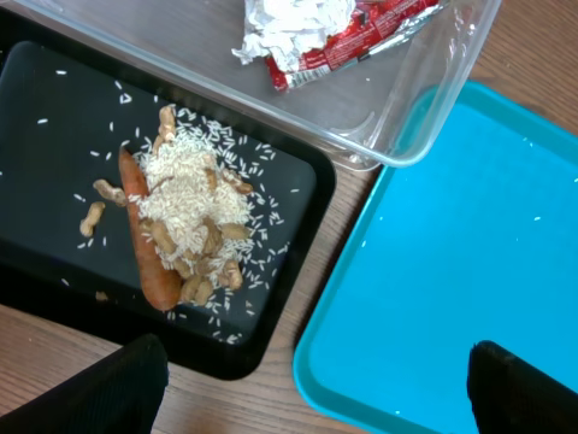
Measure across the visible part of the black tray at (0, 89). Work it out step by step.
Physical size ≈ 19.8 cm
Edges: (50, 319), (156, 77)
Size in pixels = √((156 - 50)² + (319 - 77)²) = 264 px
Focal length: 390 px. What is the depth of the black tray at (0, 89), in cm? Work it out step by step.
Distance from the camera = focal length · physical size / size in pixels = 390 · 19.8 / 264 = 29.2 cm
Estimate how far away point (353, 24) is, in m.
0.28
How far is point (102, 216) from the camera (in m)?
0.30
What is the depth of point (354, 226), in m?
0.32
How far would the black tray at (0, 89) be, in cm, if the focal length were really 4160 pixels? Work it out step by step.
Distance from the camera = focal length · physical size / size in pixels = 4160 · 19.8 / 264 = 312.0 cm
